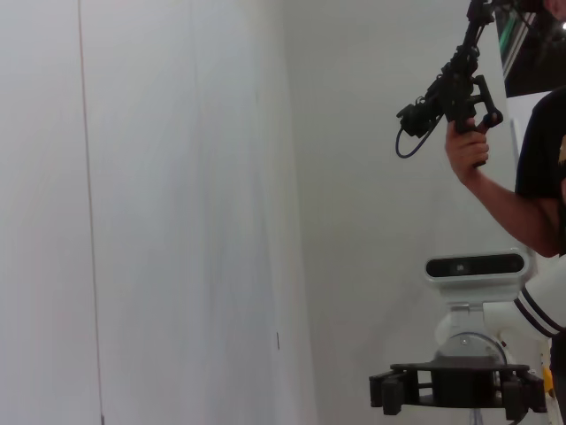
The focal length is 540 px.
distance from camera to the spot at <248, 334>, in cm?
112 centimeters.
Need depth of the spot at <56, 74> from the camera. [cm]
62 centimeters.
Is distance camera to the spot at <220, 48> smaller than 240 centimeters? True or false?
True.
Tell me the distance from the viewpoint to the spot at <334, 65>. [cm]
167 centimeters.
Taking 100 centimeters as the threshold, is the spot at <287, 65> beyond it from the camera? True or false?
True.
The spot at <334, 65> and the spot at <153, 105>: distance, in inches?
38 inches.
